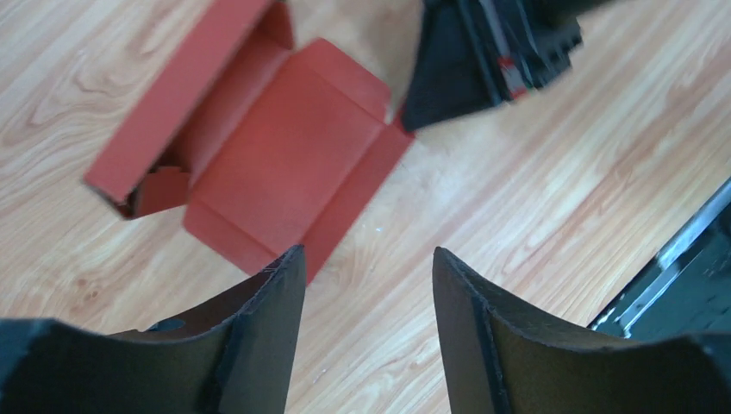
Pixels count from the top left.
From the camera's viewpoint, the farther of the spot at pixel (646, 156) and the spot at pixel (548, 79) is the spot at pixel (646, 156).
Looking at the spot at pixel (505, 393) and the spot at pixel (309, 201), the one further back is the spot at pixel (309, 201).
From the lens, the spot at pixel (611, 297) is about 27 cm away.
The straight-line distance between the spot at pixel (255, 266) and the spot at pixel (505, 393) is 21 cm.
